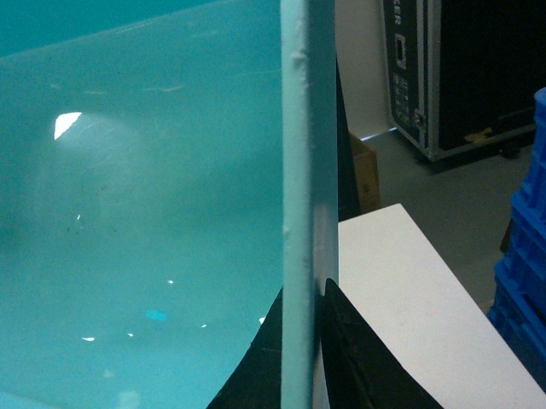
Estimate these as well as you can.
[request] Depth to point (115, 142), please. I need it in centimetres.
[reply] It's about 16.7 cm away.
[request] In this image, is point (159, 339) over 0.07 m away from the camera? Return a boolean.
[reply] True
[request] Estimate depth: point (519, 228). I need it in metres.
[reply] Maybe 0.488 m.
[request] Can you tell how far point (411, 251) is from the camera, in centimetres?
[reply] Somewhere near 55.5 cm.
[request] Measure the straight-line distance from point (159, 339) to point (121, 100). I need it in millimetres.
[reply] Straight line: 116 mm.
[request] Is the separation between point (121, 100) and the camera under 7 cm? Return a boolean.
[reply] False
